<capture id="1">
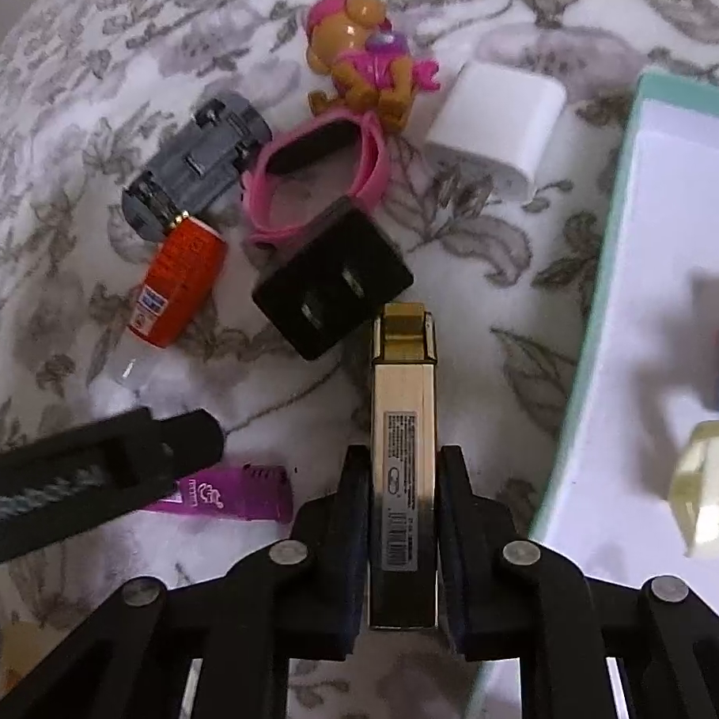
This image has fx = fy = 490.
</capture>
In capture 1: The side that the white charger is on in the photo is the right.
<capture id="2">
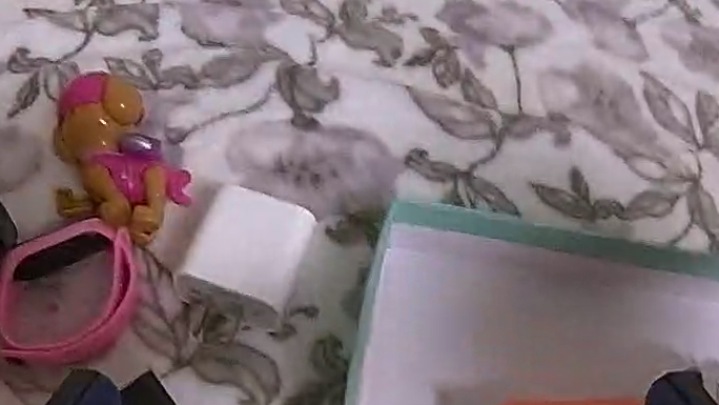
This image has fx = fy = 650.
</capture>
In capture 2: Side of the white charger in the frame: left.
